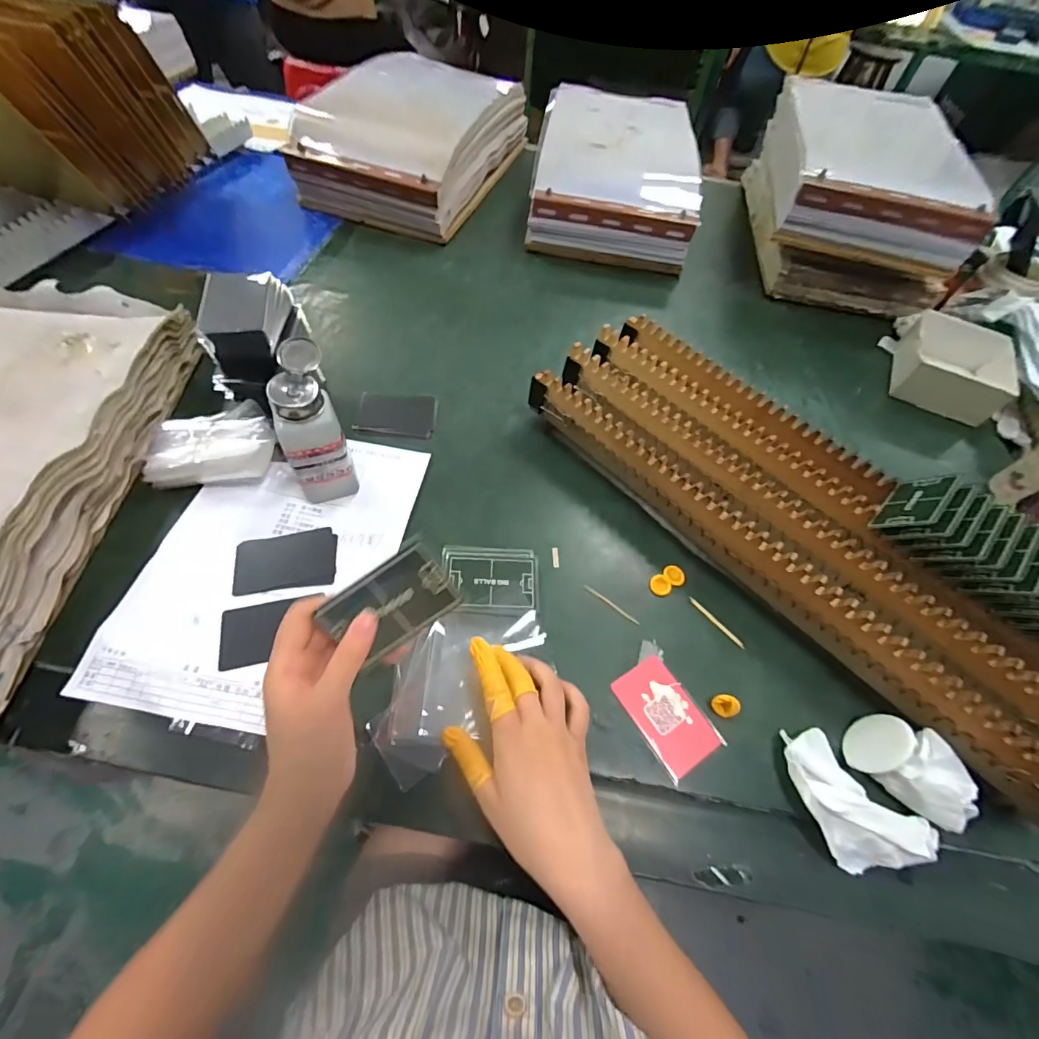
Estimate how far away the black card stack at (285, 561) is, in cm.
43.4
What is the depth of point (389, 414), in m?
0.543
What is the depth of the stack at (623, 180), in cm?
79.9
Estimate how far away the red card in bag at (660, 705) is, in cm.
39.1
